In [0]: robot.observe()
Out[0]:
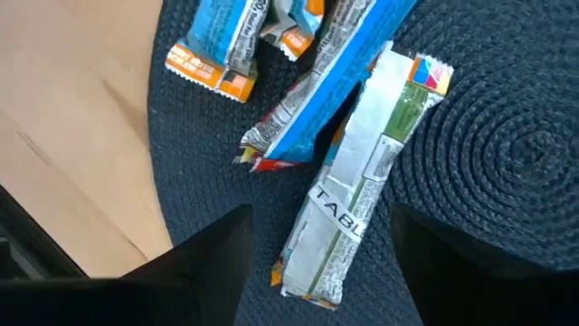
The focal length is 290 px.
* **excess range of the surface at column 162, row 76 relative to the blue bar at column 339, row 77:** 0.047 metres
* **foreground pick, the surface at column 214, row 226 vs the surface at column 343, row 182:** The surface at column 214, row 226
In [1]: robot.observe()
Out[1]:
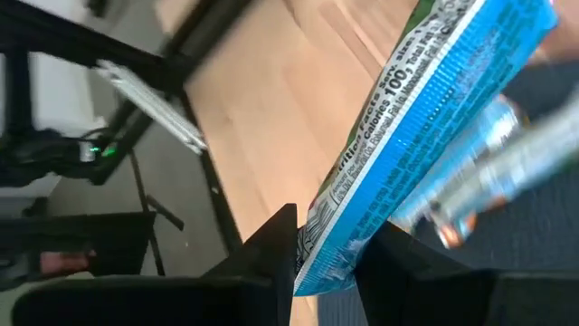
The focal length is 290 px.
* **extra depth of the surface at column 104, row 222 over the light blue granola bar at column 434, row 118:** 1.819 metres
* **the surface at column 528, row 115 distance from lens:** 0.195 metres
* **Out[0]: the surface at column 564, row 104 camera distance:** 0.120 metres
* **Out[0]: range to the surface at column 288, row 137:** 0.126 metres
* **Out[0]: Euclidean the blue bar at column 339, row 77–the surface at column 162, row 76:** 0.104 metres
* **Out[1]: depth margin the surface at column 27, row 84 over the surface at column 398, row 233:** 0.394 metres
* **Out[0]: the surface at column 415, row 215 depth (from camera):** 0.092 metres
